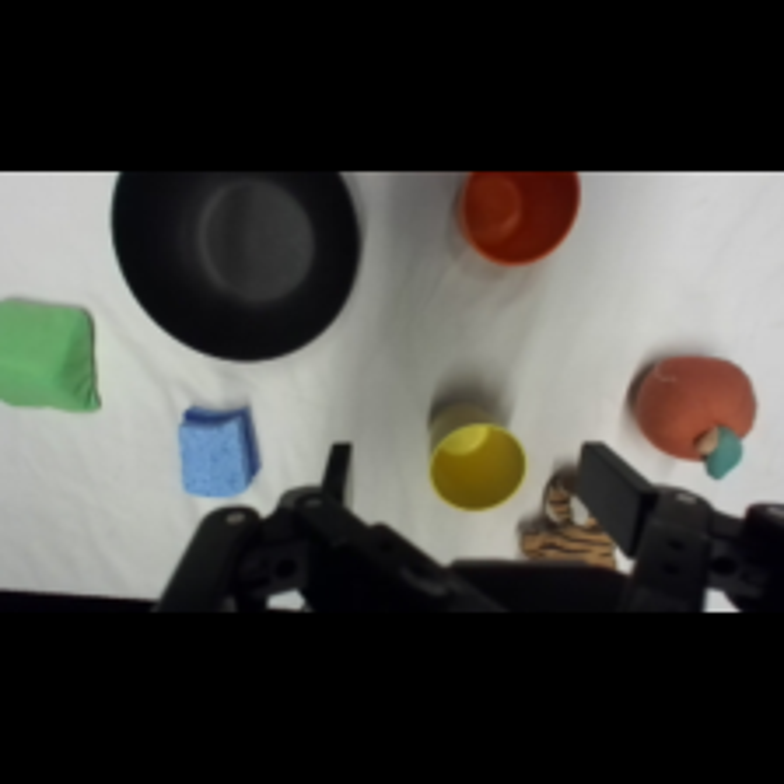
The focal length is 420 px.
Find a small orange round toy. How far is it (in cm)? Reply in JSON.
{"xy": [680, 407], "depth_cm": 34.6}
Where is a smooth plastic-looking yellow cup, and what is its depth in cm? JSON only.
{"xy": [477, 463], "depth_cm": 40.1}
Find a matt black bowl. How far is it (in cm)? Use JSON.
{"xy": [232, 264], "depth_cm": 36.2}
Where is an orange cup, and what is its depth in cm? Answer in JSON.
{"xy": [512, 218], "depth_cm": 35.4}
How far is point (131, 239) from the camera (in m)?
0.304
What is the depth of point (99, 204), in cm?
34.8
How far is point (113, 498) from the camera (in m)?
0.435
